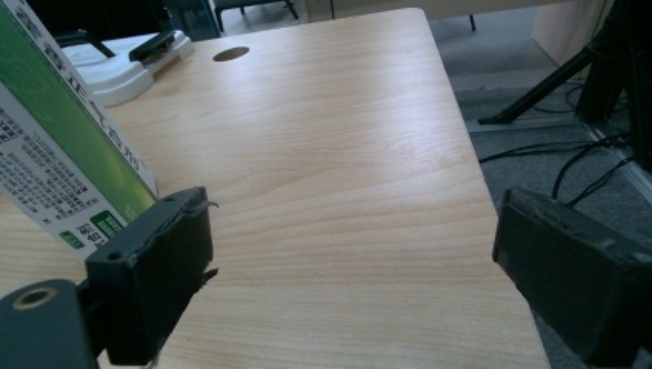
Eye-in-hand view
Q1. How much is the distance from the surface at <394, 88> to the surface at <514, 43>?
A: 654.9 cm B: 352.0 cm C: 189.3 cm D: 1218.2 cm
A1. C

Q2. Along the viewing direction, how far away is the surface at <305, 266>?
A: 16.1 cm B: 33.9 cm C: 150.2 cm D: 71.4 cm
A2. A

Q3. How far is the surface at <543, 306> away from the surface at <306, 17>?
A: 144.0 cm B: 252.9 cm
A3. A

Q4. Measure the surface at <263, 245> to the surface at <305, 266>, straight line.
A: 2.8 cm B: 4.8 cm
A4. A

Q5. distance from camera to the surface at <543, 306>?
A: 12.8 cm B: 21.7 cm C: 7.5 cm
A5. C

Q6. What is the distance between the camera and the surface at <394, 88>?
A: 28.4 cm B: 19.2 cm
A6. A

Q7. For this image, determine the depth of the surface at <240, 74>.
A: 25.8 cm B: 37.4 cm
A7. B

